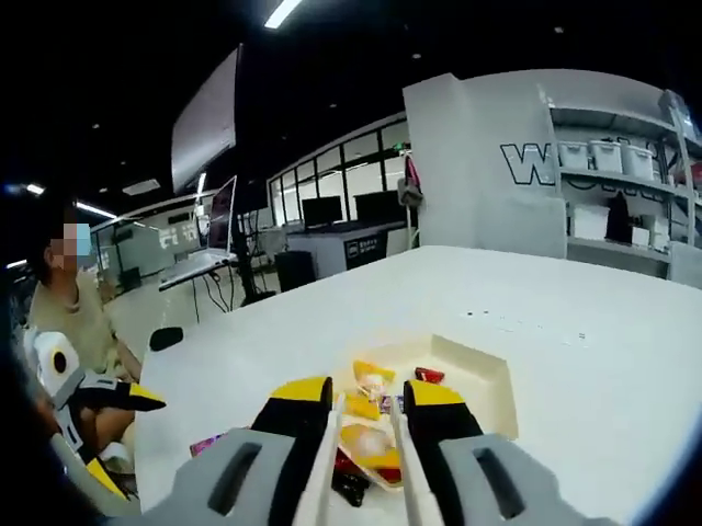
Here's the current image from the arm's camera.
(1) For this image, determine the depth of the tray at (483, 384).
A: 0.2 metres
B: 0.1 metres
Solution: A
(2) Out of point (451, 163) and point (233, 255), which is closer in?
A: point (451, 163)
B: point (233, 255)
Solution: B
(3) Distance of point (486, 123) from the lens?
A: 1.9 metres
B: 0.9 metres
C: 0.5 metres
D: 0.2 metres
Solution: A
(4) Quick check: how far is the tray at (483, 384) from point (359, 214)?
A: 2.2 metres
B: 1.3 metres
C: 0.7 metres
D: 3.8 metres
Solution: D
(5) Based on this photo, what's the distance between point (451, 163) and point (520, 301)?
A: 3.6 metres
B: 2.3 metres
Solution: B
(6) For this photo, is point (520, 301) or point (551, 183) closer to the camera?
A: point (520, 301)
B: point (551, 183)
Solution: A
(7) Between point (233, 255) and point (520, 189), how far is it?
A: 1.2 metres
B: 2.5 metres
Solution: B
(8) Check which of point (520, 189) and point (359, 214) is farther from the camera.
A: point (520, 189)
B: point (359, 214)
Solution: B
